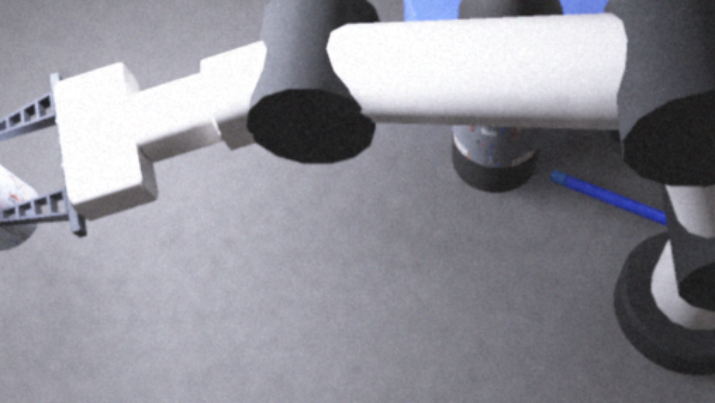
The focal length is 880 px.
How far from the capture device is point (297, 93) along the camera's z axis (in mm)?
535

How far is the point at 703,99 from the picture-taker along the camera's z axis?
0.403 metres

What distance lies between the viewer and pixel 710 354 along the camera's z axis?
642 millimetres

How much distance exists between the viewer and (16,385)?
702mm

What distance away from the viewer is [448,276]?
72.7 centimetres

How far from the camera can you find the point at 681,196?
51.8cm

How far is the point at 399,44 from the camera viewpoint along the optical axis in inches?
20.47

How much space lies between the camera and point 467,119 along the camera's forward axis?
1.680 ft
